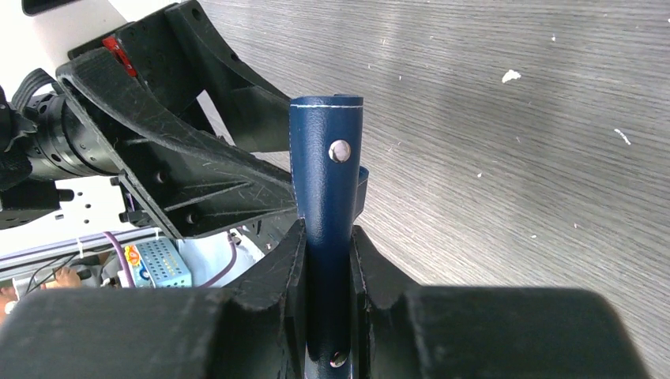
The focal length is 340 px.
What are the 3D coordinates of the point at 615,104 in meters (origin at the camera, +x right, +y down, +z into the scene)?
(0.136, -0.042, 0.165)

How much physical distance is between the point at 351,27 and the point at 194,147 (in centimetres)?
19.3

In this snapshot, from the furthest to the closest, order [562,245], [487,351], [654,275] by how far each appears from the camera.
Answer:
[562,245]
[654,275]
[487,351]

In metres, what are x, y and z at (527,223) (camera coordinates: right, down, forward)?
(0.116, 0.020, 0.207)

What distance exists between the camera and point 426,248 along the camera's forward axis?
27.0 cm

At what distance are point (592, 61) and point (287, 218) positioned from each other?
0.329 m

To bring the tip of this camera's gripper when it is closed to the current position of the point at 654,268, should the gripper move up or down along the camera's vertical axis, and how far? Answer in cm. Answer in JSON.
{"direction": "down", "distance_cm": 2.1}

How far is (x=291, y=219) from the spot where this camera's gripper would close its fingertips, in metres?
0.270

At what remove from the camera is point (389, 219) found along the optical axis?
29.5cm

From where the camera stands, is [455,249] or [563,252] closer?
[563,252]

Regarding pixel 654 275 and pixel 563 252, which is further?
pixel 563 252

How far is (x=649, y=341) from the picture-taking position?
17.1 cm

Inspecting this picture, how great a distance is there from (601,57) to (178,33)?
0.736 feet

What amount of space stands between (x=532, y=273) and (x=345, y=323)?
155 millimetres

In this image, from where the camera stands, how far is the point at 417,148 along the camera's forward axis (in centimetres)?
25.9

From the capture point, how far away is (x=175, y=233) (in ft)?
0.610

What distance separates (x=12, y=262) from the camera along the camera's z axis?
641 millimetres

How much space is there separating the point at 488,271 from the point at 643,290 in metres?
0.080

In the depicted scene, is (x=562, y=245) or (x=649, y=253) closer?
(x=649, y=253)

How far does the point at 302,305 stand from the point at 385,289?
0.024 metres

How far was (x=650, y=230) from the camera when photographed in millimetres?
163

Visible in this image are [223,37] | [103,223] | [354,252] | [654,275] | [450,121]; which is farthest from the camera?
[223,37]

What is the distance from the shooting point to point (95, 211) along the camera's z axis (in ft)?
1.326

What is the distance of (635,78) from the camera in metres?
0.158

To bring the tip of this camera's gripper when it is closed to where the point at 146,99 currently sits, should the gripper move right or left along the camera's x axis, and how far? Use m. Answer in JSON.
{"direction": "left", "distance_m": 0.082}

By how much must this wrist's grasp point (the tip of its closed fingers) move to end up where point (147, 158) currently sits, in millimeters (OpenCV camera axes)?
(-89, -33, 16)

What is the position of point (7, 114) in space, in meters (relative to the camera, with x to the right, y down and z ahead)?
(-0.176, -0.041, 0.181)
